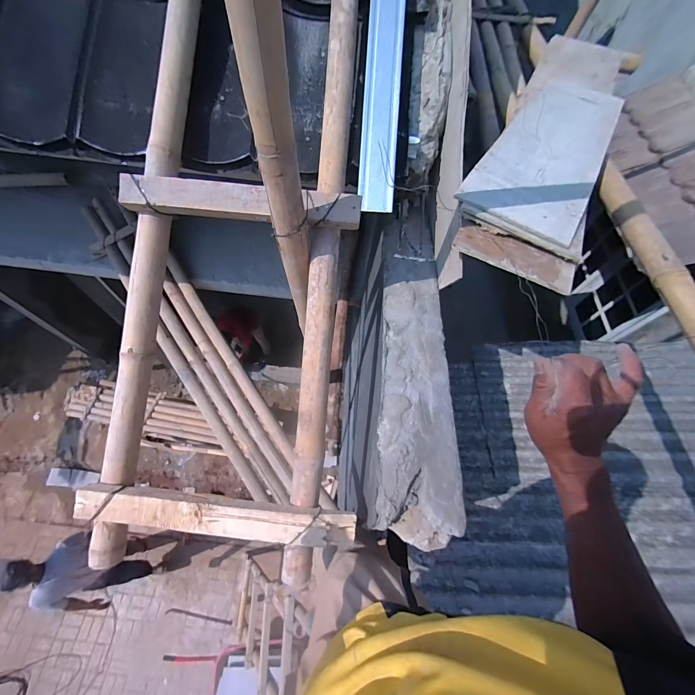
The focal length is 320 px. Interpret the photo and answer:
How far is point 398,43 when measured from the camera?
2.102 feet

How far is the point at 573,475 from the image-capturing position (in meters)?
0.33

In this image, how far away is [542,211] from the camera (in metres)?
0.65

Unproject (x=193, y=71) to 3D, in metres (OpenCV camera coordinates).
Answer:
(-0.315, -0.563, 0.651)

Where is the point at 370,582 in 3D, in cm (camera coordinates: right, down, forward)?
(4.2, 41.9, 56.7)

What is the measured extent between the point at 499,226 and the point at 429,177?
0.905ft

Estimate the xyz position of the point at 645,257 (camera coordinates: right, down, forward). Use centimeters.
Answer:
(68.6, -20.6, 73.3)

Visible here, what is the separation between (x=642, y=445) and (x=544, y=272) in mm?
959

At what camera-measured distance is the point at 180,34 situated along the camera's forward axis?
0.62 metres

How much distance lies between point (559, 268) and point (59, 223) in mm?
2030

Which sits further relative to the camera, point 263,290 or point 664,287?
point 263,290

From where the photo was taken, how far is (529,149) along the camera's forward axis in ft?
2.46

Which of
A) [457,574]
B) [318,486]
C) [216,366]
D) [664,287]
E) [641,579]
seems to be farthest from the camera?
[216,366]

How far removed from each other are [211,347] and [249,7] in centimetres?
124.6

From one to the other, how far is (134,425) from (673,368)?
1.78 metres

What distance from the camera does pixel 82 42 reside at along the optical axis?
67.1 centimetres

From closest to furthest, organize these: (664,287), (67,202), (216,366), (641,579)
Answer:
(641,579)
(664,287)
(216,366)
(67,202)

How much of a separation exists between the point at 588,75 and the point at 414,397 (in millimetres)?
1180

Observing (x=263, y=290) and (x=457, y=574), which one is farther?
(x=263, y=290)

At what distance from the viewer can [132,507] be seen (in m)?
0.58

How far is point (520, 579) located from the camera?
992 mm

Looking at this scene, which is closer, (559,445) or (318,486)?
(559,445)

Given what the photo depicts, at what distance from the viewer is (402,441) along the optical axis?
628 millimetres
